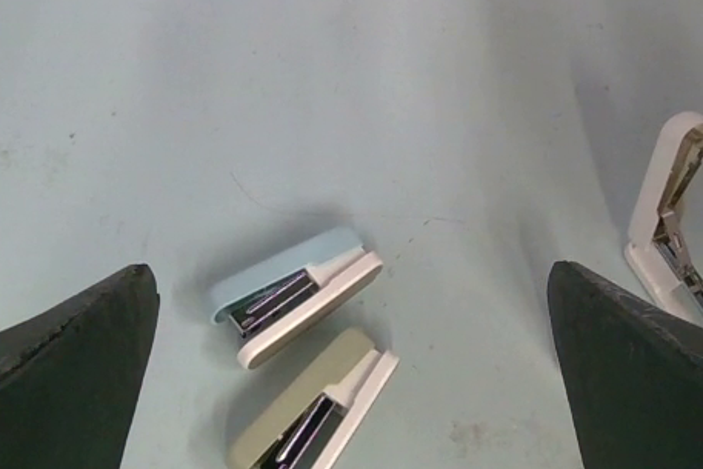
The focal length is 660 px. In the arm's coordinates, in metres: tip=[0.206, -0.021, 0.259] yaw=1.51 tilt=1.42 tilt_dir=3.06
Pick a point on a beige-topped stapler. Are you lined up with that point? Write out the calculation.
Beige-topped stapler: at (297, 403)
Spot straight below the gripper: (293, 453)
Gap right in the image ≈ 0.000 m
Gap up in the image ≈ 0.025 m
Image right, in the arm's axes = (cos(yaw), sin(yaw)) = (cos(1.51), sin(1.51)) = (0.061, 0.998)
Image up, in the arm's axes = (-sin(yaw), cos(yaw)) = (-0.998, 0.061)
Move = gap right × image right + gap up × image up = 0.000 × (0.061, 0.998) + 0.025 × (-0.998, 0.061) = (-0.025, 0.002) m
Goal = tip + move = (0.206, -0.021) + (-0.025, 0.002) = (0.181, -0.019) m
Distance to move = √((-0.025)² + 0.002²) = 0.025 m
Lined up (within 0.02 m)? 0.025 ≥ 0.02, so no
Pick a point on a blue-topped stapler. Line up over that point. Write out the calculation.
Blue-topped stapler: at (291, 268)
Spot straight below the gripper: (293, 453)
Gap right in the image ≈ -0.006 m
Gap up in the image ≈ 0.105 m
Image right, in the arm's axes = (cos(yaw), sin(yaw)) = (cos(1.51), sin(1.51)) = (0.061, 0.998)
Image up, in the arm's axes = (-sin(yaw), cos(yaw)) = (-0.998, 0.061)
Move = gap right × image right + gap up × image up = -0.006 × (0.061, 0.998) + 0.105 × (-0.998, 0.061) = (-0.105, 0.000) m
Goal = tip + move = (0.206, -0.021) + (-0.105, 0.000) = (0.101, -0.021) m
Distance to move = √((-0.105)² + 0.000²) = 0.105 m
Lined up to begin with (within 0.02 m)? 0.105 ≥ 0.02, so no
